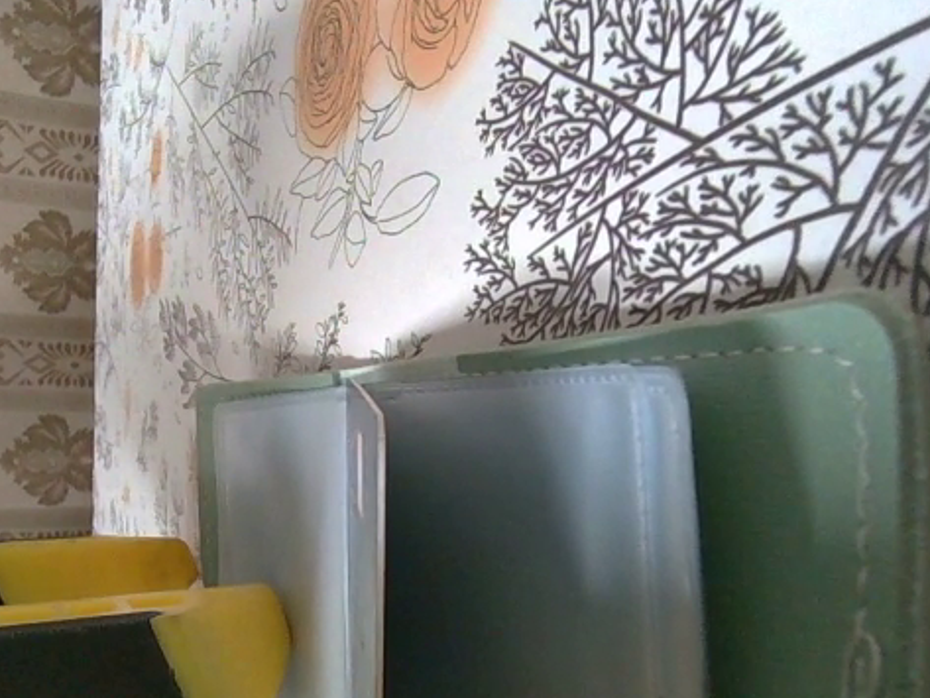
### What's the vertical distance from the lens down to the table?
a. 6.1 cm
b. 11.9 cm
a. 6.1 cm

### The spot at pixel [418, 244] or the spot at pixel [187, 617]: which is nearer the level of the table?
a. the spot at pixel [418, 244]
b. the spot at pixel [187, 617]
a. the spot at pixel [418, 244]

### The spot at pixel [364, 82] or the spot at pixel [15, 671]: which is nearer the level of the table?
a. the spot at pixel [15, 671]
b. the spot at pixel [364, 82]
b. the spot at pixel [364, 82]

